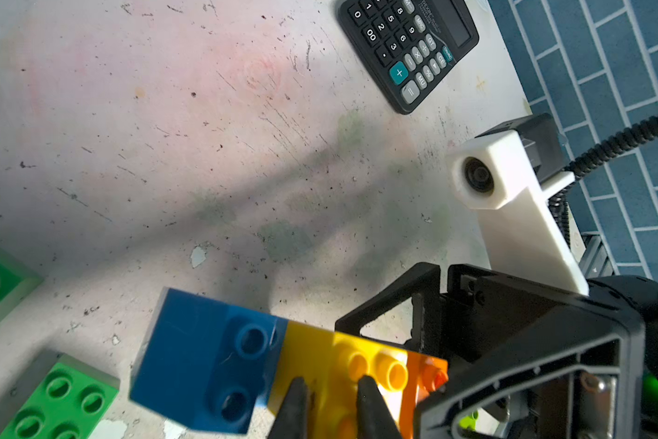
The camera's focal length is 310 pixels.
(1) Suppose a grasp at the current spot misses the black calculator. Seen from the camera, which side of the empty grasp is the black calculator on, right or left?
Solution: right
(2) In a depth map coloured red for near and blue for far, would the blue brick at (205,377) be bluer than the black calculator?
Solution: no
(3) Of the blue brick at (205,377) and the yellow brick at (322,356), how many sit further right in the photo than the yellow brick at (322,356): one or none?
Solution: none
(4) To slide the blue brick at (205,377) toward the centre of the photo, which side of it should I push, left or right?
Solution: left
